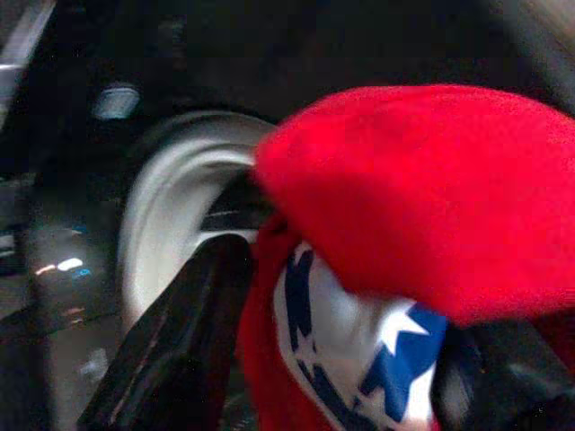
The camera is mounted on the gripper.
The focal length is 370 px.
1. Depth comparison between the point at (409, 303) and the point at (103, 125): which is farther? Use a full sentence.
As for the point at (409, 303) and the point at (103, 125), the farther away is the point at (103, 125).
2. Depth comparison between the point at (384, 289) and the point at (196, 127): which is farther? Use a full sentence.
As for the point at (384, 289) and the point at (196, 127), the farther away is the point at (196, 127).
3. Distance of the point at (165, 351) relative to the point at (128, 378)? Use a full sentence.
A straight line from the point at (128, 378) to the point at (165, 351) would be 0.007m long.
